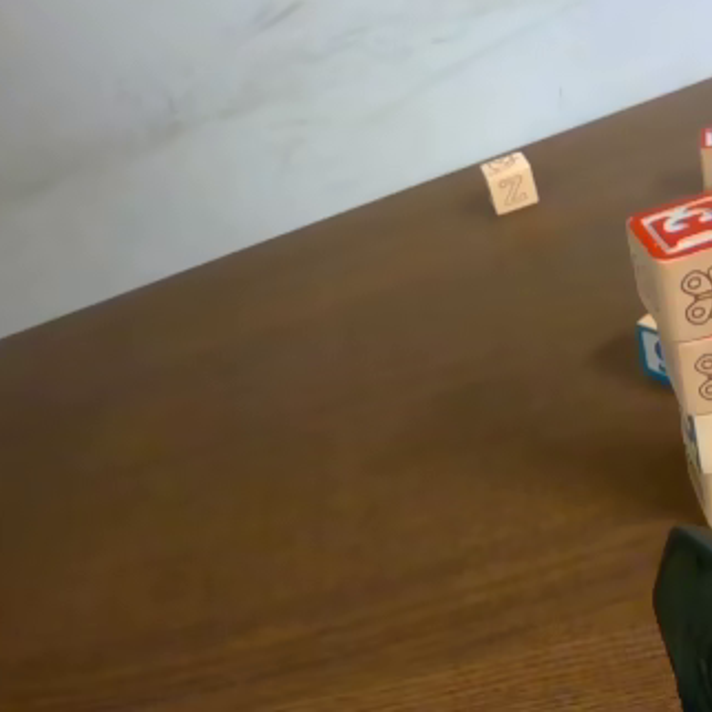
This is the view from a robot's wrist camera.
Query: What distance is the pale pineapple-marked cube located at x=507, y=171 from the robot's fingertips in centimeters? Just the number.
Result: 44.6
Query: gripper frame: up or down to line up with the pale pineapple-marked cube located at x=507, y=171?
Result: down
